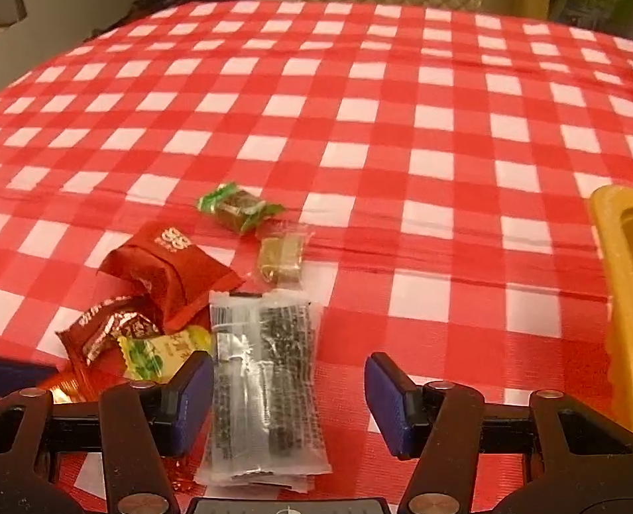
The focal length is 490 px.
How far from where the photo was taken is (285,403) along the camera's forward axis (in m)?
0.176

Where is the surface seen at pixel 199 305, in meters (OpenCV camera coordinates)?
(-0.052, 0.022, 0.218)

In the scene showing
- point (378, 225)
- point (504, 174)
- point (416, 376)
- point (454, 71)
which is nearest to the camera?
point (416, 376)

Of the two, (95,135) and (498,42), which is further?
(498,42)

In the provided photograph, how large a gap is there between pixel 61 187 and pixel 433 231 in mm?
239

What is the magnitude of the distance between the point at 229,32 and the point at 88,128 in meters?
0.197

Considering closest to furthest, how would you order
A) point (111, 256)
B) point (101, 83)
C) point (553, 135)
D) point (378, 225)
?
point (111, 256)
point (378, 225)
point (553, 135)
point (101, 83)

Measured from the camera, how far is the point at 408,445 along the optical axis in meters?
0.100

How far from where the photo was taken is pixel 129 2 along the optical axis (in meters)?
2.436

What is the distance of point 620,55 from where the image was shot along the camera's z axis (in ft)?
1.353

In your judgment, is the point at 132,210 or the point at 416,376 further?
the point at 132,210

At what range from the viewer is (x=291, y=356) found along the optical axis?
19.0cm

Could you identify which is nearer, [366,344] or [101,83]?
[366,344]

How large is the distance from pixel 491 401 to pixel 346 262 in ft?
0.320

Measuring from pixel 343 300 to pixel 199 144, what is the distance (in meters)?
0.164

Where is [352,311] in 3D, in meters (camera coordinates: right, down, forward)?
(0.017, 0.025, 0.225)

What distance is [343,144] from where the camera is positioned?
0.315 meters

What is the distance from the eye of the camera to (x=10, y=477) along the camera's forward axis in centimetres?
5.3

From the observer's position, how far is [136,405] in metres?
0.087

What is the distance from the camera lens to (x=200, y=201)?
0.870 ft

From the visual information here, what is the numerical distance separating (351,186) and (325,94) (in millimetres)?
111

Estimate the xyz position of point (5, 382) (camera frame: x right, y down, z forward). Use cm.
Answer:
(-12.0, 5.0, 16.2)
